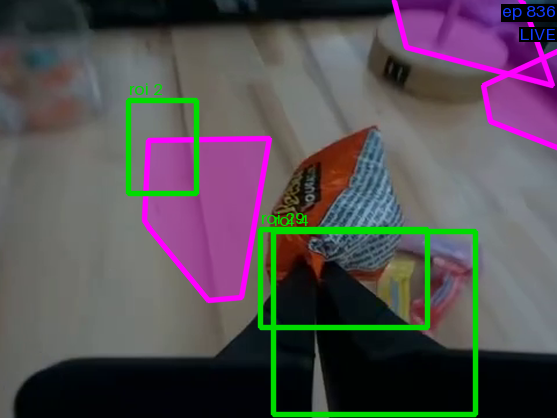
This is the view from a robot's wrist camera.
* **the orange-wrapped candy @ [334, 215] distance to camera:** 0.106 meters
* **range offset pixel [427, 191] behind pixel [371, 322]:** 0.238 meters
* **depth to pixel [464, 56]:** 0.393 meters
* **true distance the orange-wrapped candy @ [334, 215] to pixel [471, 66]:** 0.357 meters
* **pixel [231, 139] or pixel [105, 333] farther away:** Pixel [231, 139]
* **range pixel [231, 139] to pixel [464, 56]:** 0.261 meters
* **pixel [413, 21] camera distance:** 0.437 meters
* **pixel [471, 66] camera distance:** 0.381 meters
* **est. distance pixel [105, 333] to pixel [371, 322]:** 0.188 meters
